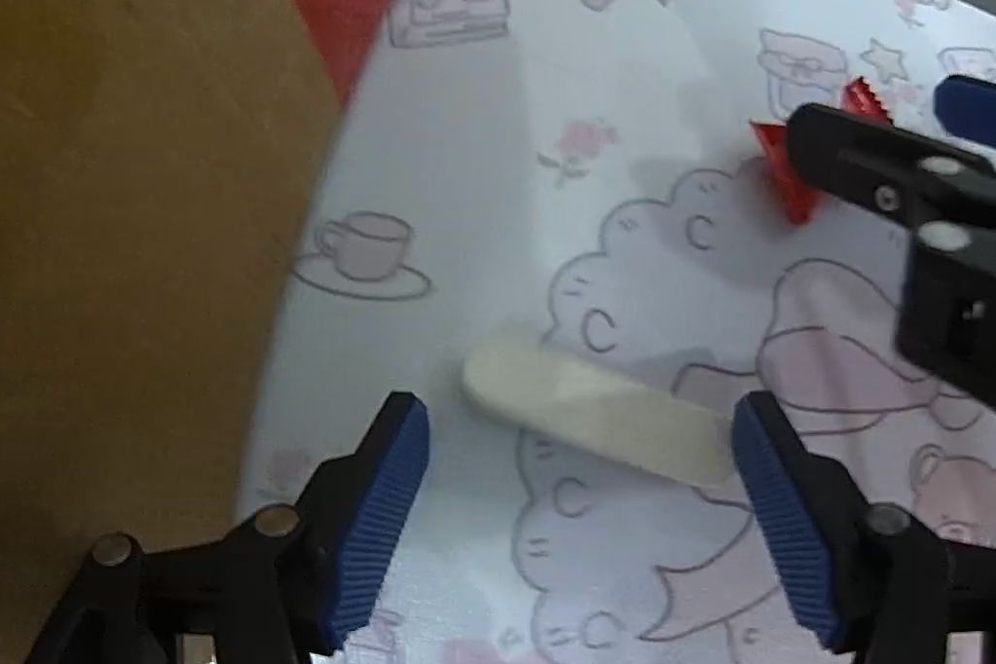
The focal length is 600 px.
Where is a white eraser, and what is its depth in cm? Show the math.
Location: (548, 391)
Edges: (586, 449), (616, 373)
Size in the image = sqrt((616 - 586)^2 + (449 - 373)^2) = 82 px
True size ≈ 1.8 cm
Distance from the camera = focal length * true size / size in the image = 600 * 1.8 / 82 = 13.2 cm
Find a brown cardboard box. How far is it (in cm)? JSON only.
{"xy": [131, 31], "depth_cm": 6.1}
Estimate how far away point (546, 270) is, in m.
0.143
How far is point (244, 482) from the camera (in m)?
0.118
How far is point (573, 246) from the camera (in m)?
0.146
